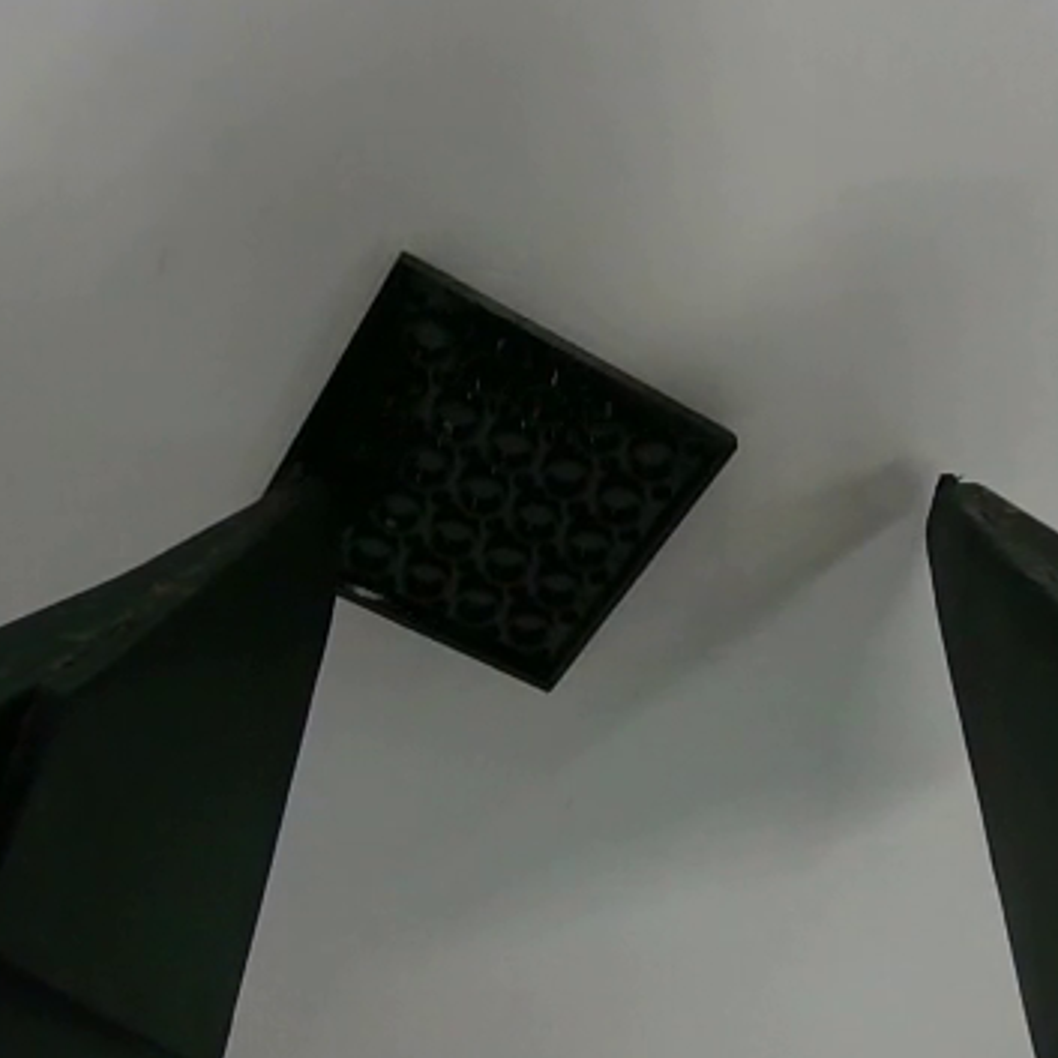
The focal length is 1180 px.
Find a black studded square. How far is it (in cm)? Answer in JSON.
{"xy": [508, 472], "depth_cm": 15.1}
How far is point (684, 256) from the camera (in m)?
0.141
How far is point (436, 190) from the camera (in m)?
0.136
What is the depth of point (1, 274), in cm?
13.9
